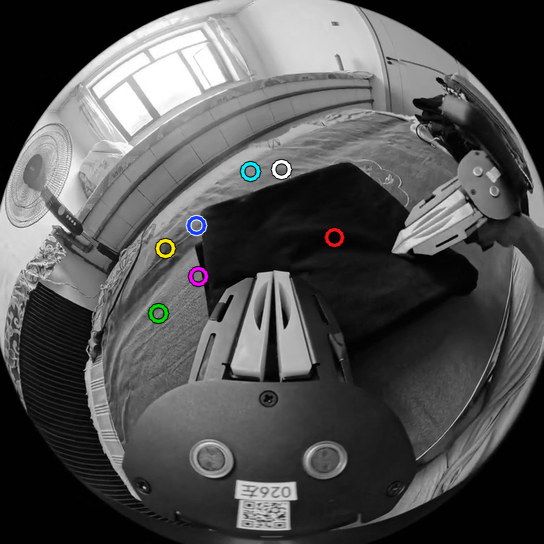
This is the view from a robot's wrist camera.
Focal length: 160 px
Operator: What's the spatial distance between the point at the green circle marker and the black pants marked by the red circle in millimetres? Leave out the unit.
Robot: 410
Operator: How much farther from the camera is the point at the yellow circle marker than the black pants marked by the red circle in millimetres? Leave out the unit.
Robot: 176
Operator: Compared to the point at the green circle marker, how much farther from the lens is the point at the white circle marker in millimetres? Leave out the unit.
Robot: 80
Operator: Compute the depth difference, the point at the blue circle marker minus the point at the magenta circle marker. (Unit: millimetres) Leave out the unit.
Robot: 86
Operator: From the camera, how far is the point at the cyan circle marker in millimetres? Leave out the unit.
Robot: 430
